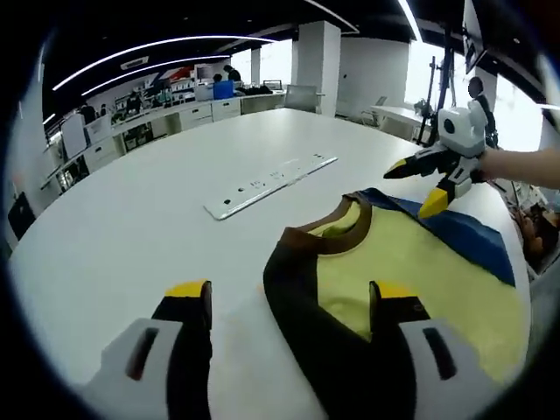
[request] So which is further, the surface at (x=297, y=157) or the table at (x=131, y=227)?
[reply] The surface at (x=297, y=157).
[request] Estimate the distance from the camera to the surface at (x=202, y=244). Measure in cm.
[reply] Approximately 20.2 cm.
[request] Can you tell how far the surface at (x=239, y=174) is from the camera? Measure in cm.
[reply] Approximately 33.6 cm.
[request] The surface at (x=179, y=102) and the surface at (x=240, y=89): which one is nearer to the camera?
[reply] The surface at (x=240, y=89).
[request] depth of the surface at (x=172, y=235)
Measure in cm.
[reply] Approximately 20.8 cm.
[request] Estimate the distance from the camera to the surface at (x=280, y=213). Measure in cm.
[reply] Approximately 25.2 cm.
